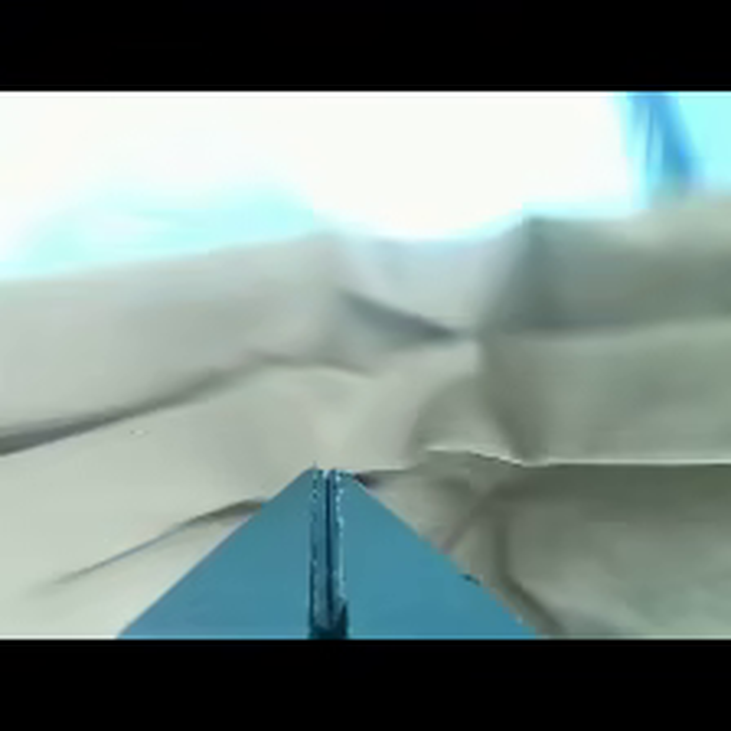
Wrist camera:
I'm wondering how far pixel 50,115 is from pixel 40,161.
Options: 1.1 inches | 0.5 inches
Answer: 0.5 inches
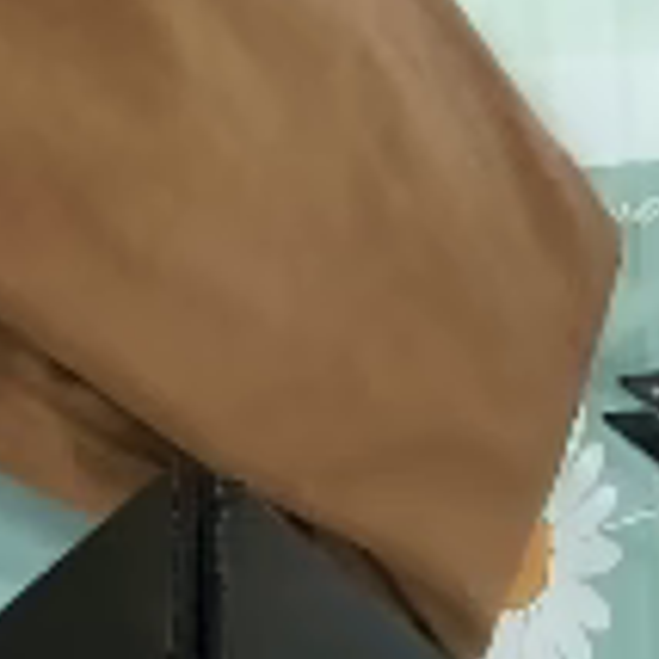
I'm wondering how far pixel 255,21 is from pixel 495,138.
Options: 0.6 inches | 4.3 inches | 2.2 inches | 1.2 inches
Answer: 4.3 inches
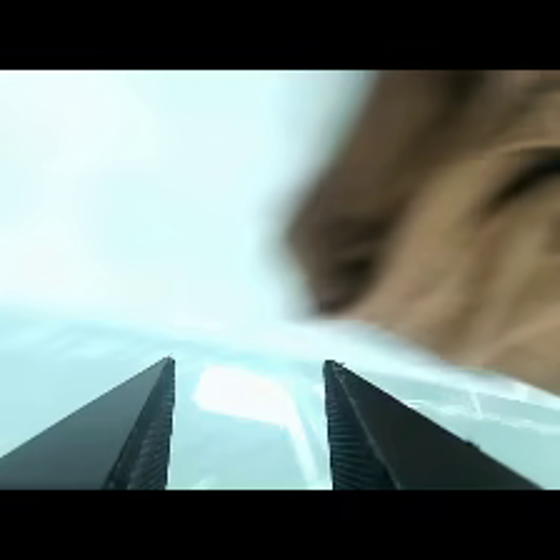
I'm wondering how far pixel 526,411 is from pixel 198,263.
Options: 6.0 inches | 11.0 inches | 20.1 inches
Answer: 11.0 inches
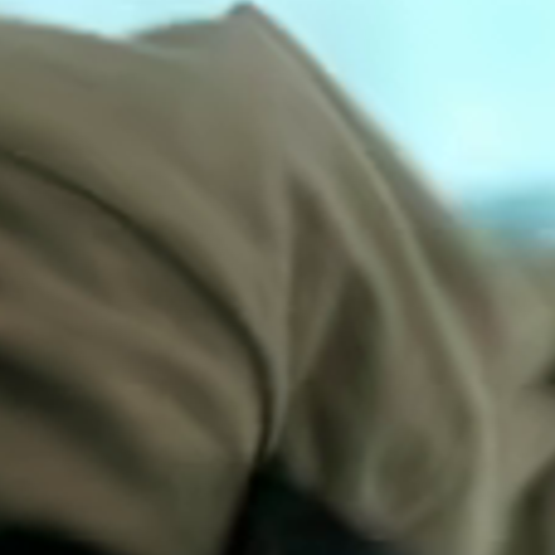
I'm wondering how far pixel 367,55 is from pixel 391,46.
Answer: 0.5 inches
